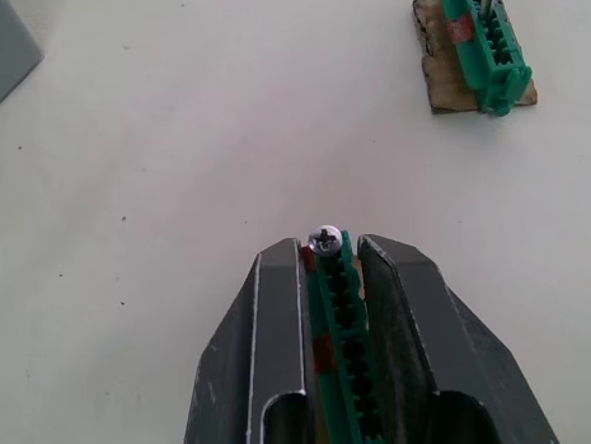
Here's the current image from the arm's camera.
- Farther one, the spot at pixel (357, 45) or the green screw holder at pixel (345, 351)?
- The spot at pixel (357, 45), I'd say.
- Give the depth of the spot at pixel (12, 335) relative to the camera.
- Roughly 11.1cm from the viewpoint.
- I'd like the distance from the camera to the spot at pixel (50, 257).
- It's 12.0cm away.
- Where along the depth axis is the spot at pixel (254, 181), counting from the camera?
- Depth: 12.7cm.
